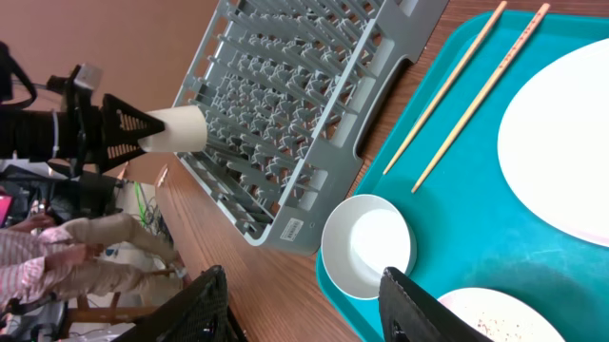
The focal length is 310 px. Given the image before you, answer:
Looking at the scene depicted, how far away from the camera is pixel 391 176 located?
1.341ft

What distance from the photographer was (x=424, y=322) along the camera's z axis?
6.1 cm

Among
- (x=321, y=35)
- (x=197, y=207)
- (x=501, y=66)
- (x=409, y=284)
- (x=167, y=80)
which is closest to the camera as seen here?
(x=409, y=284)

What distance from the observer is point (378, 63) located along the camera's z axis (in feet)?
1.309

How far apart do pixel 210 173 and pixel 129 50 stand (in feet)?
1.297

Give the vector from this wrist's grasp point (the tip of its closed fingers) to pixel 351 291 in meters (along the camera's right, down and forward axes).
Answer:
(0.059, 0.108, 0.266)

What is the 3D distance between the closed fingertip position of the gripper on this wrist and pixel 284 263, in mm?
421

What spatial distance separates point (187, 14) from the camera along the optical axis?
0.767 metres

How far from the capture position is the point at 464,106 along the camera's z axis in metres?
0.367

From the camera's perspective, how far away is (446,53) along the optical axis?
388 mm

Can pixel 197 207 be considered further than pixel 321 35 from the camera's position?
Yes

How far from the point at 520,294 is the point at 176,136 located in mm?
455

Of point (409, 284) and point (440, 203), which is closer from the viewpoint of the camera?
point (409, 284)

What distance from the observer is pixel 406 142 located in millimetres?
399

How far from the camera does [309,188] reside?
0.410 metres

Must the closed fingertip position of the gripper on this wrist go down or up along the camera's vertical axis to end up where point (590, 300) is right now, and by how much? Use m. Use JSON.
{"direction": "down", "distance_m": 0.074}

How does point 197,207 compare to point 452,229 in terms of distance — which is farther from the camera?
point 197,207

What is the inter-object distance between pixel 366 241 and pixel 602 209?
0.761ft

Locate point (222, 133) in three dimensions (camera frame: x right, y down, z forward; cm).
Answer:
(-17.4, -7.9, 67.5)

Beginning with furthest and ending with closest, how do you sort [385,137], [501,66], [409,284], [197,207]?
[197,207]
[385,137]
[501,66]
[409,284]

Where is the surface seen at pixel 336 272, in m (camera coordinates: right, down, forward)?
(0.043, 0.129, 0.386)

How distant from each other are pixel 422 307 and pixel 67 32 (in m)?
0.855

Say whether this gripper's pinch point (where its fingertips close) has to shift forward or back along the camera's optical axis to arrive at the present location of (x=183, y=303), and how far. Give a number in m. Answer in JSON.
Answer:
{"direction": "back", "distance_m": 0.026}

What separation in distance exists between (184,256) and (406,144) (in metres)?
0.569

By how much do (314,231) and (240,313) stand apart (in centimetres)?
22.8

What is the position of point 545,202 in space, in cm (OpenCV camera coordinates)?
(22.6, 3.1, 28.4)

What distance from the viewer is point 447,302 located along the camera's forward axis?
0.964ft
